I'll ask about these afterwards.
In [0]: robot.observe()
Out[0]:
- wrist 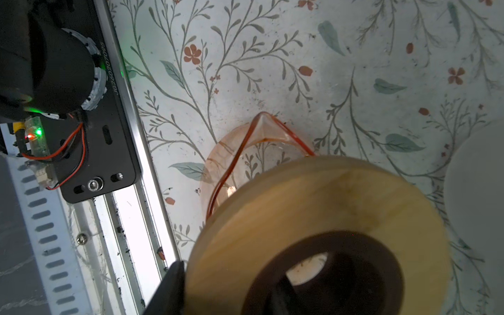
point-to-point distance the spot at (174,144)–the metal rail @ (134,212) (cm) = 6.8
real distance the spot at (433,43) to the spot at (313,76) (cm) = 9.8
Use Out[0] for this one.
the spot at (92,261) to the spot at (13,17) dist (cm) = 19.2
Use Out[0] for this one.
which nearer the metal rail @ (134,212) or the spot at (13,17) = spot at (13,17)
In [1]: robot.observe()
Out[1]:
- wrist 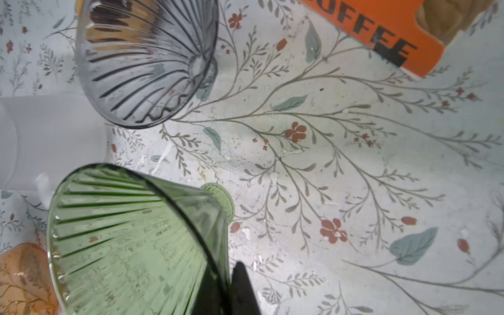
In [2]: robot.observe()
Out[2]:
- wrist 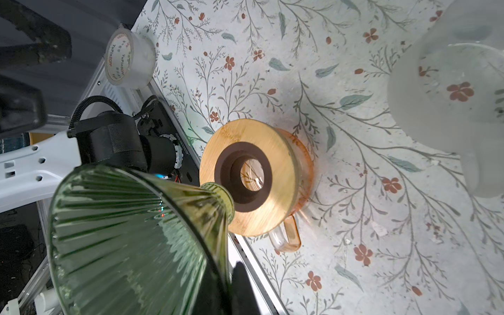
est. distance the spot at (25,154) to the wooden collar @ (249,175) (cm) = 24.5
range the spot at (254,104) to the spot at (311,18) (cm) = 12.0
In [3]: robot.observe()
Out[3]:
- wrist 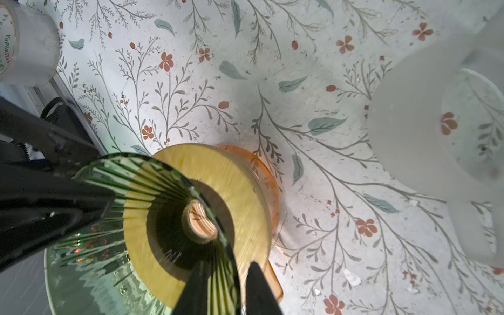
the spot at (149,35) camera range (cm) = 24.9
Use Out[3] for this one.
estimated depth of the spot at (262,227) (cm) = 13.5
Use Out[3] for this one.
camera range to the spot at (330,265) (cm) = 22.7
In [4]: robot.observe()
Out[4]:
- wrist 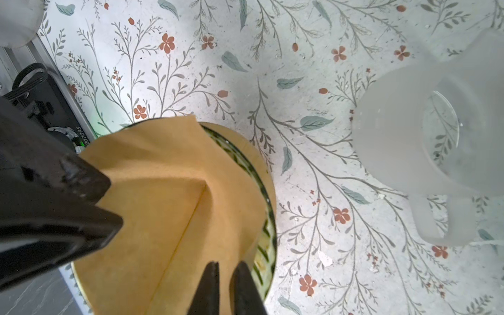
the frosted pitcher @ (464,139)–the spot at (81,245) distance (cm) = 29.5
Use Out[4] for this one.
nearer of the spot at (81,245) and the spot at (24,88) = spot at (81,245)
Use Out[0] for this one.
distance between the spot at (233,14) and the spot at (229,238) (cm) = 18.2
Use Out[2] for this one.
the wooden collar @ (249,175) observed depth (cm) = 24.6
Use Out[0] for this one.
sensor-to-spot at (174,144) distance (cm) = 20.1
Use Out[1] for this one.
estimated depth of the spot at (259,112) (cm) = 20.2
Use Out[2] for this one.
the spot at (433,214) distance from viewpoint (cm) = 24.0
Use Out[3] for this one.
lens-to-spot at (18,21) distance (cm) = 23.6
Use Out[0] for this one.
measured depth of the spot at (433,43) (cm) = 20.2
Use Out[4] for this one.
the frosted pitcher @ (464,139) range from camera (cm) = 23.3
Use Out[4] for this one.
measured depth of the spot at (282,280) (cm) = 25.5
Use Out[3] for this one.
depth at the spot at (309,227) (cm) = 22.8
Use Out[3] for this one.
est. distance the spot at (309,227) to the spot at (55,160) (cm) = 19.9
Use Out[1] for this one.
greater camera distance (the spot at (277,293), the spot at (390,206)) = spot at (277,293)
